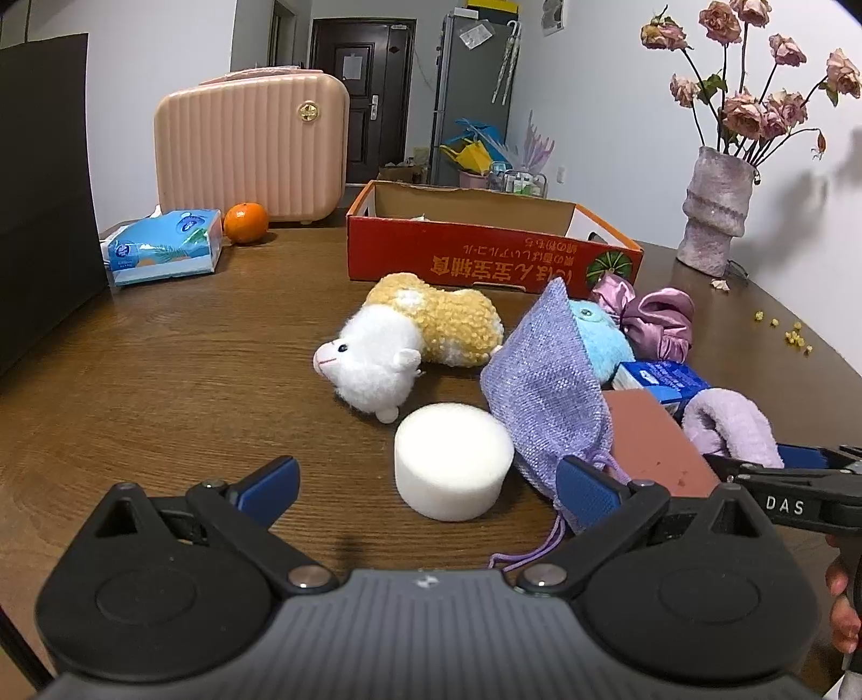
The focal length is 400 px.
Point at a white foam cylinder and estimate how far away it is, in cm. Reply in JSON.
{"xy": [453, 461], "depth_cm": 18.7}
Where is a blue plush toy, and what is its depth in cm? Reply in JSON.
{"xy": [600, 335], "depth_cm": 29.9}
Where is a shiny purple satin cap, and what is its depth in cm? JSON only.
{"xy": [654, 317], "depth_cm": 30.9}
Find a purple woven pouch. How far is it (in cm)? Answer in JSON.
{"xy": [545, 392], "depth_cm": 19.7}
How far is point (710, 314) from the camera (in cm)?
46.6
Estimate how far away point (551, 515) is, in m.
0.20
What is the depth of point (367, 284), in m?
0.42
